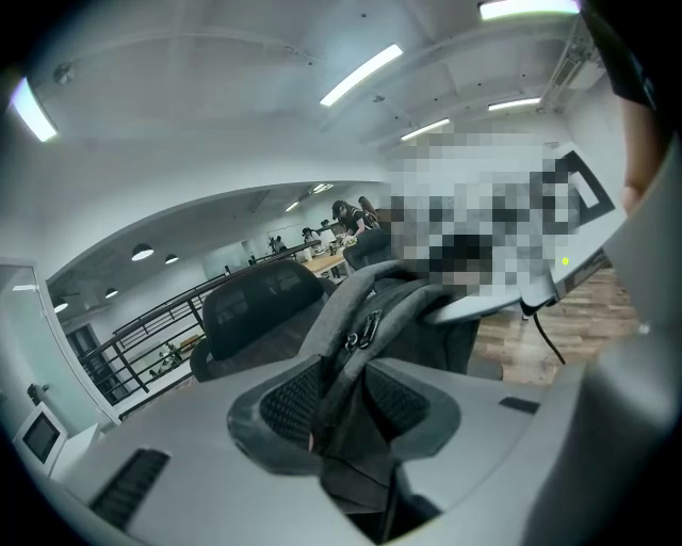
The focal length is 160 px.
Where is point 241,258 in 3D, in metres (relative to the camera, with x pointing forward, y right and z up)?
(4.958, -3.369, 0.533)

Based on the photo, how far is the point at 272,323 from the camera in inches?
16.53

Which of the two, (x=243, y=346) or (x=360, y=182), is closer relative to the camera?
(x=243, y=346)

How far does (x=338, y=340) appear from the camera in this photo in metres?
0.11

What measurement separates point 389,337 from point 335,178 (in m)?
3.73

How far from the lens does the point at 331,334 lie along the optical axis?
11.2 centimetres

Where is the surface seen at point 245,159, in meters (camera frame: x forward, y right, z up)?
(1.924, -1.437, 1.745)

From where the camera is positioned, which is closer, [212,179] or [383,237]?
[383,237]

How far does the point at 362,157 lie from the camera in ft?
12.12

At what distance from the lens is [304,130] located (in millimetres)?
2495

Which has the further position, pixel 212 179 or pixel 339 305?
pixel 212 179

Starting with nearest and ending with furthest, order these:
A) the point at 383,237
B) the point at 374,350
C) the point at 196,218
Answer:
the point at 374,350, the point at 383,237, the point at 196,218

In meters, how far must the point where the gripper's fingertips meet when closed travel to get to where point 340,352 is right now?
0.009

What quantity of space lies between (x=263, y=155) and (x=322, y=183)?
133.6 centimetres

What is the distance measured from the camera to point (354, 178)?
3.58 metres

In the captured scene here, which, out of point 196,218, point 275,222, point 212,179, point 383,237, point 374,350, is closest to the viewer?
point 374,350

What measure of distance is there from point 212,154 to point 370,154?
3.90 metres

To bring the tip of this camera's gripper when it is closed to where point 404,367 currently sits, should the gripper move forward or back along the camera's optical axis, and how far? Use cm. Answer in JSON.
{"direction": "back", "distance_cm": 2.8}

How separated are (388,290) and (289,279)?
0.37 metres

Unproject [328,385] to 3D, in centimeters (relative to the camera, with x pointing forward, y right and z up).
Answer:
(10.1, -0.8, -8.0)

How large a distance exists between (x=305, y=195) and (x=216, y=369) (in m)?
5.79

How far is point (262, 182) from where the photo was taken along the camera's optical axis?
85.65 inches

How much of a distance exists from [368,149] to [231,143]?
3.51 metres

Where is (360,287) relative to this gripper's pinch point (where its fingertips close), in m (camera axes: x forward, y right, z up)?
(0.014, 0.008, 0.043)

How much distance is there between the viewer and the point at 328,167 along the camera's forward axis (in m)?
3.02

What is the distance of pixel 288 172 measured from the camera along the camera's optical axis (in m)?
2.45

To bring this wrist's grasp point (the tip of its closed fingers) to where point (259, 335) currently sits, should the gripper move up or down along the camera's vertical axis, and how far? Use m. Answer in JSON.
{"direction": "down", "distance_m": 0.114}
